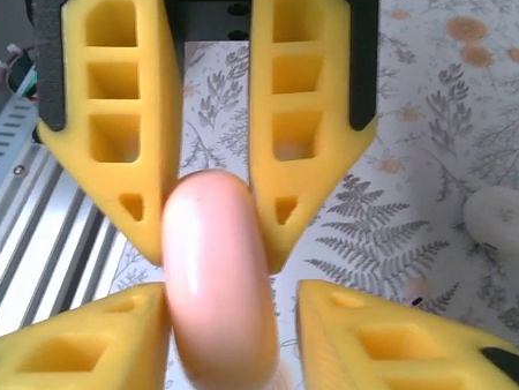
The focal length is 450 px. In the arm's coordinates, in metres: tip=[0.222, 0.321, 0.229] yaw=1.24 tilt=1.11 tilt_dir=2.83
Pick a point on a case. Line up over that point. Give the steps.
Case: pixel (216, 328)
Spot straight below the gripper: (234, 302)
Gap right in the picture: about -0.002 m
Gap up in the picture: about -0.008 m
Picture right, in the arm's axes = (cos(yaw), sin(yaw)) = (cos(1.24), sin(1.24)) = (0.325, 0.946)
Picture up, in the arm's axes = (-sin(yaw), cos(yaw)) = (-0.946, 0.325)
Move = gap right * picture right + gap up * picture up = -0.002 * (0.325, 0.946) + (-0.008) * (-0.946, 0.325) = (0.007, -0.004) m
Goal = tip + move = (0.222, 0.321) + (0.007, -0.004) = (0.229, 0.317) m
Distance to move = sqrt(0.007^2 + (-0.004)^2) = 0.008 m
Lined up before the move (within 0.02 m)? 0.008 < 0.02, so yes
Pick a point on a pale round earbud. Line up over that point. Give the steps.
Pale round earbud: pixel (502, 216)
Spot straight below the gripper: (234, 302)
Gap right in the picture: about 0.179 m
Gap up in the picture: about 0.112 m
Picture right, in the arm's axes = (cos(yaw), sin(yaw)) = (cos(1.24), sin(1.24)) = (0.325, 0.946)
Picture up, in the arm's axes = (-sin(yaw), cos(yaw)) = (-0.946, 0.325)
Move = gap right * picture right + gap up * picture up = 0.179 * (0.325, 0.946) + 0.112 * (-0.946, 0.325) = (-0.048, 0.206) m
Goal = tip + move = (0.222, 0.321) + (-0.048, 0.206) = (0.174, 0.527) m
Distance to move = sqrt((-0.048)^2 + 0.206^2) = 0.212 m
Lined up before the move (within 0.02 m)? 0.212 >= 0.02, so no
